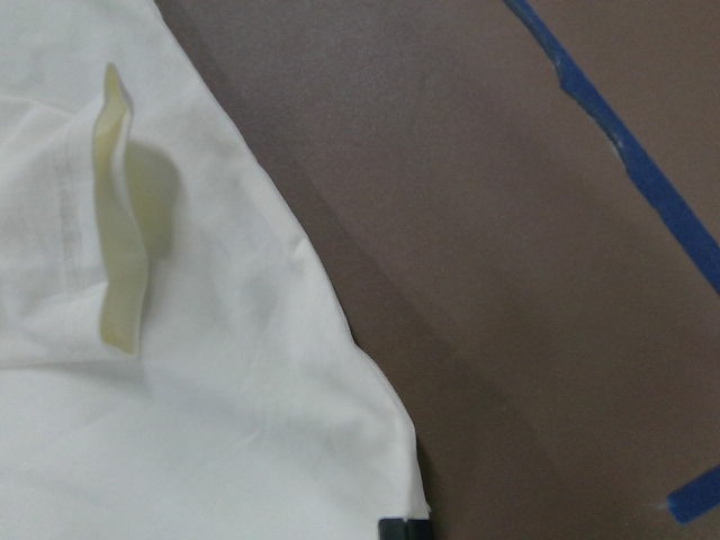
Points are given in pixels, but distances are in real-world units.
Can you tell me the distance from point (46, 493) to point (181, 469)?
0.191 ft

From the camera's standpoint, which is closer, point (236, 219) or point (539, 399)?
point (539, 399)

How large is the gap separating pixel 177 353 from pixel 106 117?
90 mm

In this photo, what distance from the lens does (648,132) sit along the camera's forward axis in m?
0.19

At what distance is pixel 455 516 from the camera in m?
0.18

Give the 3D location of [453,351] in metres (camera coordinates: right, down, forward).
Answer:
(0.034, 0.030, 0.189)

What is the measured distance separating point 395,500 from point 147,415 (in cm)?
10.0

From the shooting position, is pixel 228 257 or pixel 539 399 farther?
pixel 228 257

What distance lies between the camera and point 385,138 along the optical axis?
0.663ft

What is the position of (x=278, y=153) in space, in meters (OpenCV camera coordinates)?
(-0.033, -0.046, 0.209)

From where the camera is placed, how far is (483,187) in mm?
194

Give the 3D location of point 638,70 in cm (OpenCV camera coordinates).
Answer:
(10.2, -7.3, 19.0)

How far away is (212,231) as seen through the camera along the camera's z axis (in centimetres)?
20.6

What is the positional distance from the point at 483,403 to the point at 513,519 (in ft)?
0.13

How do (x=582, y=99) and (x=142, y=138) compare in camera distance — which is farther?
(x=142, y=138)

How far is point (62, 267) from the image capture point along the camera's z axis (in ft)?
0.64

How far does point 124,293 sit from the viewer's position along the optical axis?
19.7 cm

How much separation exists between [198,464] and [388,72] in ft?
0.55

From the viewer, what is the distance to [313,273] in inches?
7.78

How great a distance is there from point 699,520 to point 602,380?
0.05m

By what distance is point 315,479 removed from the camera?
0.619 ft
